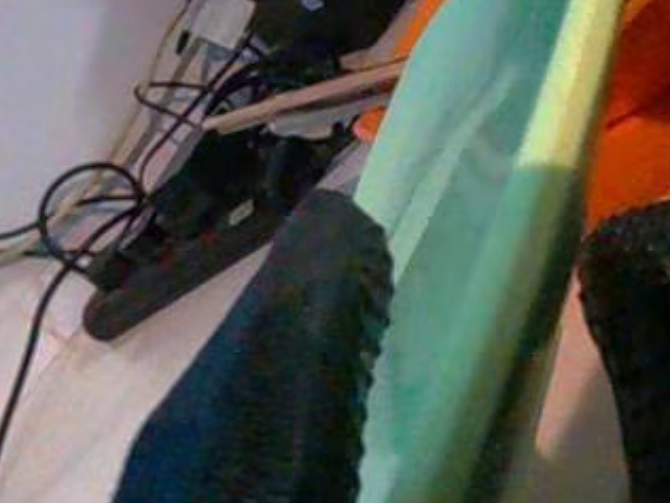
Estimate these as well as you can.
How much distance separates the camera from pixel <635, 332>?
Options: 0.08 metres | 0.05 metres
0.08 metres
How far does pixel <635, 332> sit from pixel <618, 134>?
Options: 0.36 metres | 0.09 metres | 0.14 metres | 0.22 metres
0.22 metres
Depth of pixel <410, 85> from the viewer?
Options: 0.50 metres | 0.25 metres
0.25 metres
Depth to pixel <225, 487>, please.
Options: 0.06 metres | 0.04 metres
0.06 metres
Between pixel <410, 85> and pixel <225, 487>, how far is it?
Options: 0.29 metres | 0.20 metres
0.20 metres
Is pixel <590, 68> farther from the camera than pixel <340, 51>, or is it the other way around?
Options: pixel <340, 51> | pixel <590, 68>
pixel <340, 51>
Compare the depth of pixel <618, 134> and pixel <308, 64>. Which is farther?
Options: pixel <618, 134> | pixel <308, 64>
pixel <308, 64>
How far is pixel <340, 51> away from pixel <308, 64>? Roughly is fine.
0.03 metres
